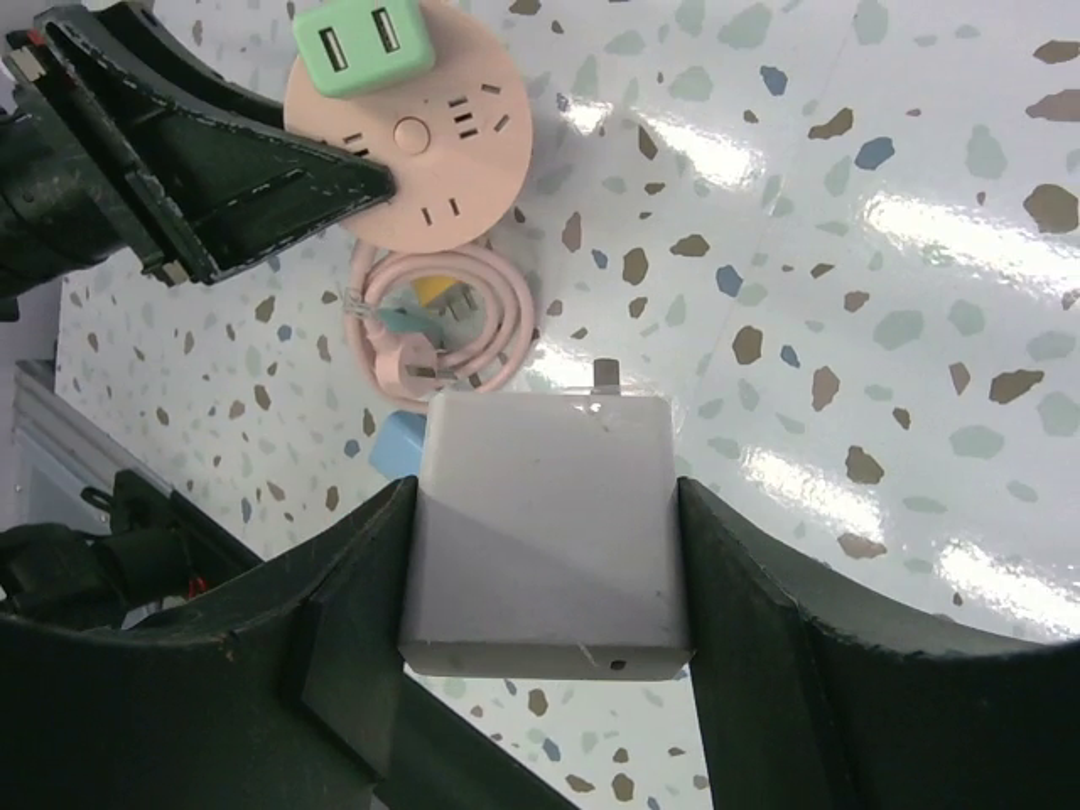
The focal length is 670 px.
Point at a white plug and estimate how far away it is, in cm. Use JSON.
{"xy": [544, 532], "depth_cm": 12.2}
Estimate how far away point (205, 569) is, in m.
0.555
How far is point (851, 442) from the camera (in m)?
0.308
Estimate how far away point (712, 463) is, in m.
0.341
